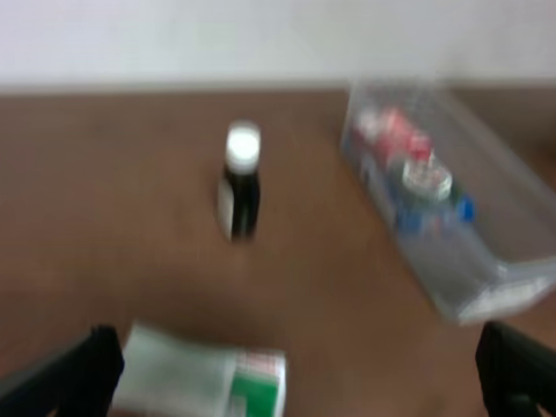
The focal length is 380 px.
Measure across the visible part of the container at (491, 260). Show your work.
True span ≈ 16.5 cm
Edges: (401, 253), (506, 146)
Apparent span = sqrt((506 - 401)^2 + (253 - 146)^2) = 150 px
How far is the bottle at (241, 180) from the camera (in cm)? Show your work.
True span ≈ 3.4 cm
Edges: (221, 179), (258, 182)
Apparent span = sqrt((258 - 221)^2 + (182 - 179)^2) = 37 px
Depth = focal length * true span / apparent span = 380 * 3.4 / 37 = 34.9 cm
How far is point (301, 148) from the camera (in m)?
0.529
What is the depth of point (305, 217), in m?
0.434
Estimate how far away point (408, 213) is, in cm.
40.6
